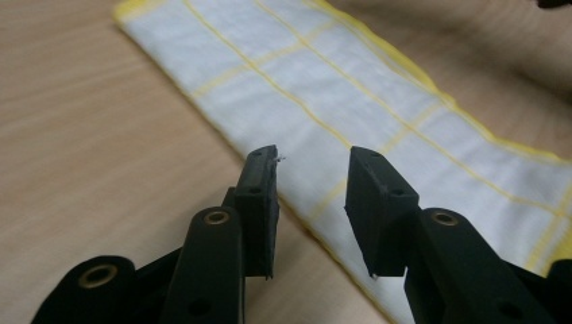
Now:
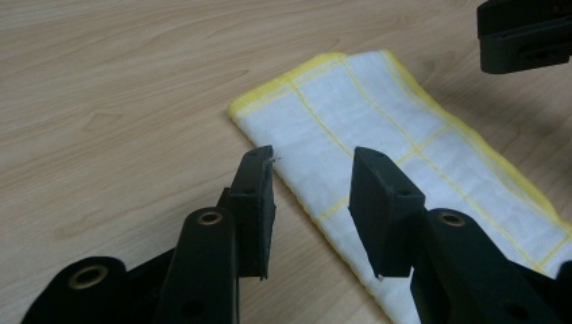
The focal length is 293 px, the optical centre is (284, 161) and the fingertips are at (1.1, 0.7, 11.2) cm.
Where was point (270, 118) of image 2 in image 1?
[155, 21]
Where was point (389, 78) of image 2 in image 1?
out of view
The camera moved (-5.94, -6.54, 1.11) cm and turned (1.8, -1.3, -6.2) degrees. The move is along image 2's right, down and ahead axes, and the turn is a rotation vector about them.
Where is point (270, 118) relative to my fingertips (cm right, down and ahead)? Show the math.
In image 1: (155, 21)
Lens distortion: small
Corrected for the turn = (155, 21) rotated by (-1.8, 1.3, 6.2) degrees = (180, 21)
Shift in y = 21 - 118 = -97 px
Pixels from centre = 21 - 161 = -140 px
Depth = (focal length * move down - pixels from centre * move ahead) / shift = (293 * (-6.54) - (-140) * 1.11) / (-97) = (-1916.22 - (-155.4)) / (-97) = -1760.82 / (-97) = 18.2 cm
Right of the camera = (x - centre x) * depth / focal length = (270 - 284) * 18.2 / 293 = -0.9 cm
Down from the camera = (y - centre y) * depth / focal length = (118 - 161) * 18.2 / 293 = -2.7 cm
Offset = (right, down, depth) - fingertips = (-0.9, -2.7, 18.2) - (1.1, 0.7, 11.2) = (-2.0, -3.4, 7.0) cm
Between the fingers? no
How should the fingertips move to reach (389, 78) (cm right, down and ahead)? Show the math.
In image 1: out of view, so can't triangulate
Depth by eye ~ 21.7 cm
Right of the camera = (x - centre x) * depth / focal length = (389 - 284) * 21.7 / 293 = 7.8 cm
Down from the camera = (y - centre y) * depth / focal length = (78 - 161) * 21.7 / 293 = -6.1 cm
Offset = (right, down, depth) - fingertips = (7.8, -6.1, 21.7) - (1.1, 0.7, 11.2) = (6.7, -6.8, 10.5) cm
Between the fingers? no
